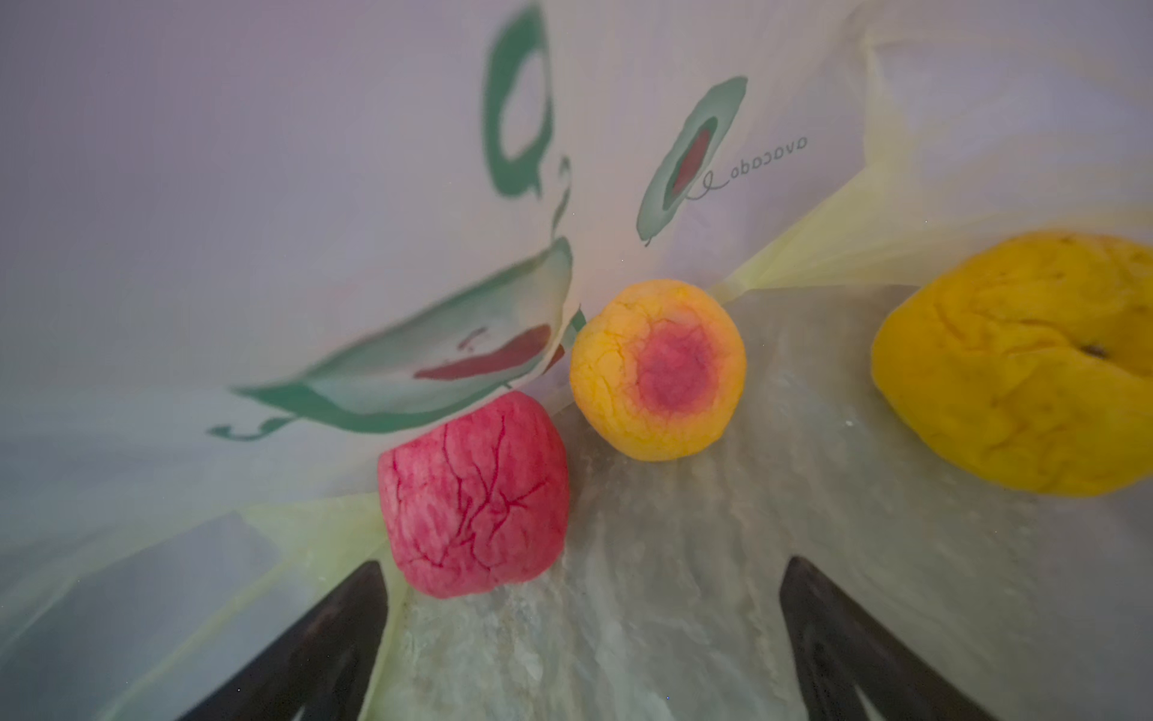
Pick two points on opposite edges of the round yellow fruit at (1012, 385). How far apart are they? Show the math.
True span ≈ 7.1 cm
Opposite edges: (1012, 238), (1012, 487)
Span in pixels = 487 - 238 = 249 px
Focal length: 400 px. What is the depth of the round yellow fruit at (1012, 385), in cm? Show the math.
Depth = focal length * true span / span in pixels = 400 * 7.1 / 249 = 11.4 cm
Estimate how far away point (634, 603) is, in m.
0.156
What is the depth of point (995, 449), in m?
0.119
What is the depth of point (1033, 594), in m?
0.130
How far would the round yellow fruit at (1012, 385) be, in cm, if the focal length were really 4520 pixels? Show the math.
Depth = focal length * true span / span in pixels = 4520 * 7.1 / 249 = 128.9 cm
